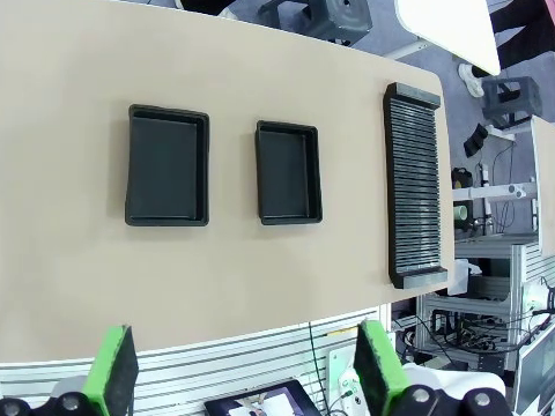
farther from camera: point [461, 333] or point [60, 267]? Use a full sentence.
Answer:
Given point [461, 333] and point [60, 267], the farther one from the lens is point [461, 333].
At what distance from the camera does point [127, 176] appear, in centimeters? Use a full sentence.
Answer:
In camera coordinates, point [127, 176] has a depth of 61.1 cm.
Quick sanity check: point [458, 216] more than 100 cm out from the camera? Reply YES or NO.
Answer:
YES.
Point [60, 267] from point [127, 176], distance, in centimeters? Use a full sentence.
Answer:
Point [60, 267] and point [127, 176] sit about 17.6 cm from each other.
